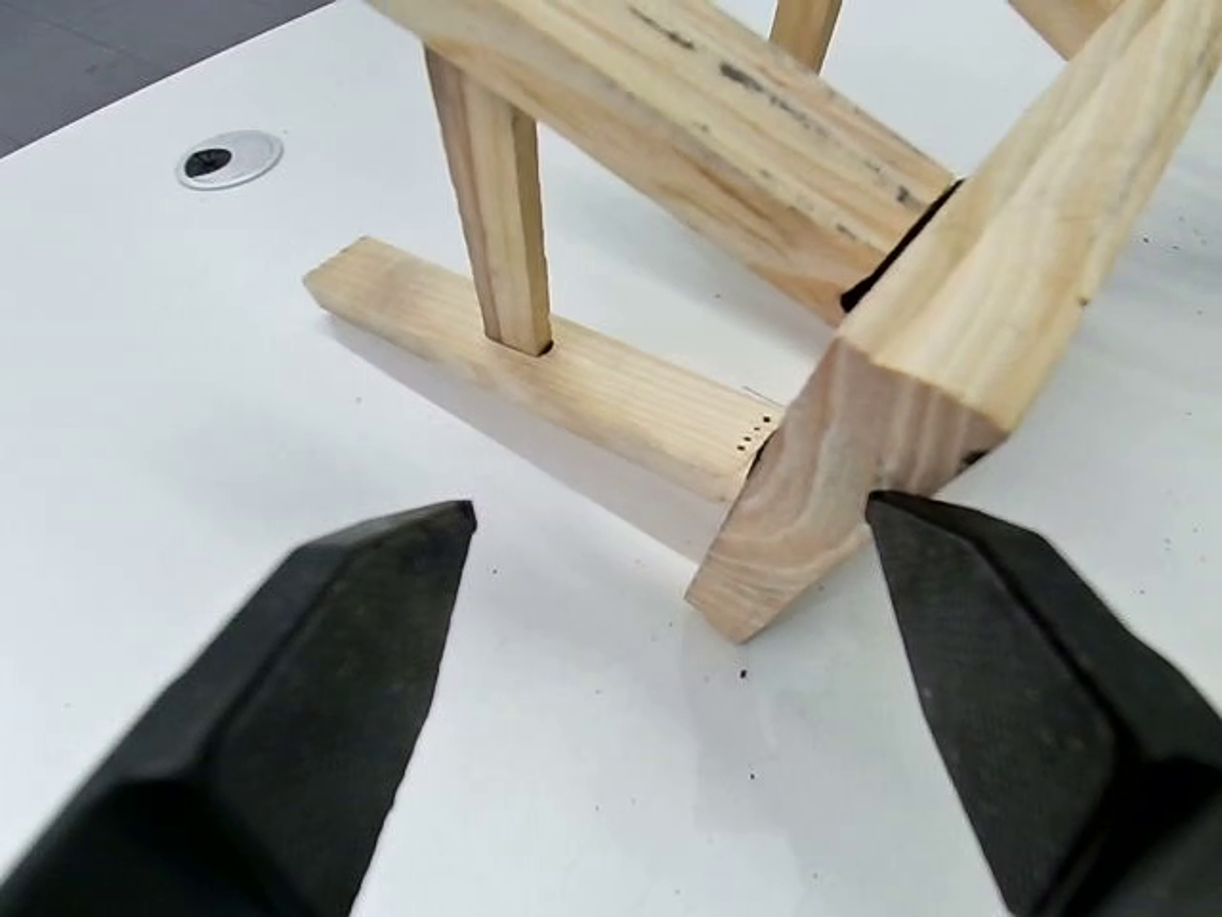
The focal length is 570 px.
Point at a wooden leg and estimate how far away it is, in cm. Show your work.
Location: (940, 362)
Edge pixels: (903, 257), (1045, 379)
Size in pixels = sqrt((1045 - 903)**2 + (379 - 257)**2) = 187 px
Physical size ~ 2.8 cm
Depth = focal length * physical size / size in pixels = 570 * 2.8 / 187 = 8.5 cm
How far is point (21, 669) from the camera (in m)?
0.191
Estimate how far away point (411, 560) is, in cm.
8.0
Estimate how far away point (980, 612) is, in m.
0.067
